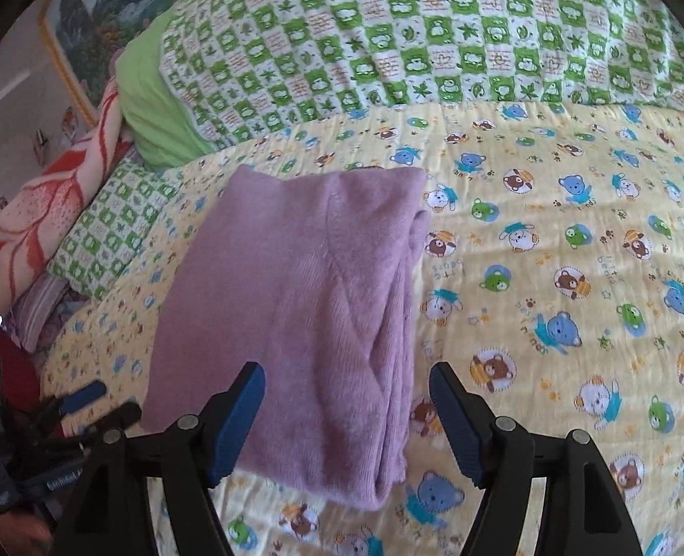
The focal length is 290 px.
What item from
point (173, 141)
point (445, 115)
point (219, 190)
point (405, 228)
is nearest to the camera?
point (405, 228)

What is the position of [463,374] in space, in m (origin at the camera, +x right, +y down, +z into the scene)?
(0.078, 0.061, 0.164)

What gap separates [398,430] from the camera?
13.4 centimetres

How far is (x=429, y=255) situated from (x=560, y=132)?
0.240 metres

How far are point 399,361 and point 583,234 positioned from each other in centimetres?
19.0

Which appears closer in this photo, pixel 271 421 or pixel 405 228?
pixel 271 421

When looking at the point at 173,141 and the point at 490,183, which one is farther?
the point at 173,141

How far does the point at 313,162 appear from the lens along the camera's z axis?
359mm

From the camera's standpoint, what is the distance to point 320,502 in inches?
5.61

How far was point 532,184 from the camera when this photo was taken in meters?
0.216

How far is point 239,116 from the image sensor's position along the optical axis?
1.495ft

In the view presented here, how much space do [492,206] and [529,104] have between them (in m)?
0.209

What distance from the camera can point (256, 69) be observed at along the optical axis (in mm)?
362

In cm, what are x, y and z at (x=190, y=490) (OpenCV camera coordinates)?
(-3.6, 4.9, 4.6)

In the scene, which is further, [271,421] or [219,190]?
[219,190]

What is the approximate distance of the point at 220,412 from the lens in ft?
0.253

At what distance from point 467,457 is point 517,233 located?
204mm

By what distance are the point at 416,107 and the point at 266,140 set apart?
264 mm

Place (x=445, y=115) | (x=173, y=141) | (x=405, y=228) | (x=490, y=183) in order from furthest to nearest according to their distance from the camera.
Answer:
(x=173, y=141) > (x=445, y=115) > (x=490, y=183) > (x=405, y=228)

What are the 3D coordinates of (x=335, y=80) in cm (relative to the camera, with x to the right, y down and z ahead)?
(-1.1, -30.2, 36.0)

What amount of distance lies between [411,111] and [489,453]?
40.0cm

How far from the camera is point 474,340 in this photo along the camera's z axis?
17.7 cm

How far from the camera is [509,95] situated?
0.287 metres
